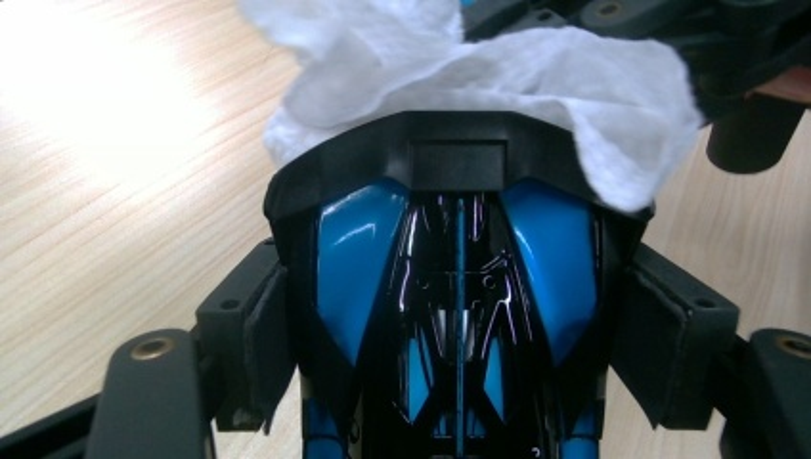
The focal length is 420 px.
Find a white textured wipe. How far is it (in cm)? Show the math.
Position in the image: (387, 62)
Edges: (301, 74), (698, 125)
Apparent span = √((698 − 301)² + (125 − 74)²) = 400 px
Real span ≈ 6.8 cm
Distance from the camera = focal length × real span ÷ apparent span = 420 × 6.8 ÷ 400 = 7.1 cm
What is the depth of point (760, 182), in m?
0.285
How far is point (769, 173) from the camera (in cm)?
29.3
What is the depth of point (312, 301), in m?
0.077
